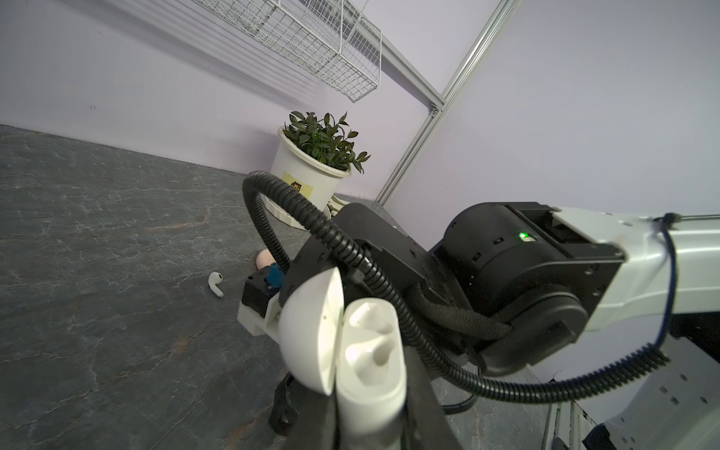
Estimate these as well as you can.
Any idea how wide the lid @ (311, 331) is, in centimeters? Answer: Looks like 1.8 centimeters.
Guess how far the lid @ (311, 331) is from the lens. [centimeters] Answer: 7.1 centimeters or so.
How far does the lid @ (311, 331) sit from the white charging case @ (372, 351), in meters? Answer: That's roughly 0.018 meters.
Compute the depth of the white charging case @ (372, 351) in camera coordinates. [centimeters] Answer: About 7.3 centimeters.
